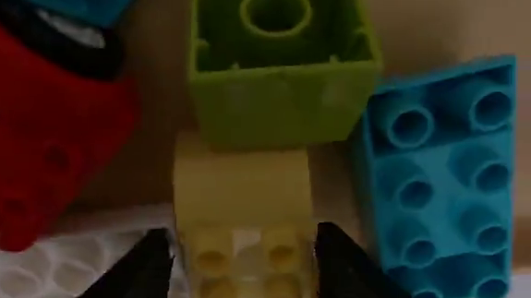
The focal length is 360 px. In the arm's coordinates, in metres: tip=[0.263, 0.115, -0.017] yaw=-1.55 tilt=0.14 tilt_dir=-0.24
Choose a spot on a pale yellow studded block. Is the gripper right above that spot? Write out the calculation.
Pale yellow studded block: at (248, 258)
Going straight down, the gripper lands at: (245, 244)
Gap right in the picture ≈ 0.001 m
Gap up in the picture ≈ 0.001 m
Picture right, in the arm's axes = (cos(yaw), sin(yaw)) = (cos(-1.55), sin(-1.55)) = (0.021, -1.000)
Picture up, in the arm's axes = (-sin(yaw), cos(yaw)) = (1.000, 0.021)
Move = gap right * picture right + gap up * picture up = 0.001 * (0.021, -1.000) + 0.001 * (1.000, 0.021) = (0.001, -0.001) m
Target = tip + move = (0.263, 0.115) + (0.001, -0.001) = (0.264, 0.114) m
Distance to move = sqrt(0.001^2 + (-0.001)^2) = 0.001 m
Lined up (within 0.02 m)? 0.001 < 0.02, so yes
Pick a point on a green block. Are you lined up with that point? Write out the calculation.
Green block: at (282, 96)
Going straight down, the gripper lands at: (245, 244)
Gap right in the picture ≈ 0.007 m
Gap up in the picture ≈ 0.045 m
Picture right, in the arm's axes = (cos(yaw), sin(yaw)) = (cos(-1.55), sin(-1.55)) = (0.021, -1.000)
Picture up, in the arm's axes = (-sin(yaw), cos(yaw)) = (1.000, 0.021)
Move = gap right * picture right + gap up * picture up = 0.007 * (0.021, -1.000) + 0.045 * (1.000, 0.021) = (0.045, -0.006) m
Target = tip + move = (0.263, 0.115) + (0.045, -0.006) = (0.308, 0.109) m
Distance to move = sqrt(0.045^2 + (-0.006)^2) = 0.045 m
Lined up (within 0.02 m)? 0.045 >= 0.02, so no
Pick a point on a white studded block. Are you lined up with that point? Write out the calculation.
White studded block: at (60, 268)
Going straight down, the gripper lands at: (245, 244)
Gap right in the picture ≈ -0.049 m
Gap up in the picture ≈ -0.007 m
Picture right, in the arm's axes = (cos(yaw), sin(yaw)) = (cos(-1.55), sin(-1.55)) = (0.021, -1.000)
Picture up, in the arm's axes = (-sin(yaw), cos(yaw)) = (1.000, 0.021)
Move = gap right * picture right + gap up * picture up = -0.049 * (0.021, -1.000) + (-0.007) * (1.000, 0.021) = (-0.008, 0.049) m
Target = tip + move = (0.263, 0.115) + (-0.008, 0.049) = (0.255, 0.164) m
Distance to move = sqrt((-0.008)^2 + 0.049^2) = 0.050 m
Lined up (within 0.02 m)? 0.050 >= 0.02, so no
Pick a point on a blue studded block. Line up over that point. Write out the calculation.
Blue studded block: at (446, 189)
Going straight down, the gripper lands at: (245, 244)
Gap right in the picture ≈ 0.045 m
Gap up in the picture ≈ 0.020 m
Picture right, in the arm's axes = (cos(yaw), sin(yaw)) = (cos(-1.55), sin(-1.55)) = (0.021, -1.000)
Picture up, in the arm's axes = (-sin(yaw), cos(yaw)) = (1.000, 0.021)
Move = gap right * picture right + gap up * picture up = 0.045 * (0.021, -1.000) + 0.020 * (1.000, 0.021) = (0.021, -0.045) m
Target = tip + move = (0.263, 0.115) + (0.021, -0.045) = (0.284, 0.070) m
Distance to move = sqrt(0.021^2 + (-0.045)^2) = 0.050 m
Lined up already (within 0.02 m)? 0.050 >= 0.02, so no
